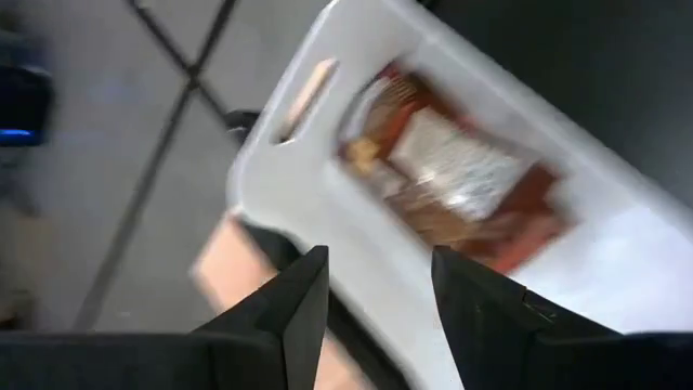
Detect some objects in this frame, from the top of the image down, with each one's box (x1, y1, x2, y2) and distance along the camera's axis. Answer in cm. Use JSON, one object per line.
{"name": "white plastic bin", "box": [227, 0, 693, 390], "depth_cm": 18.3}
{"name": "brown snack package", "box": [341, 64, 567, 272], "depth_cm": 20.9}

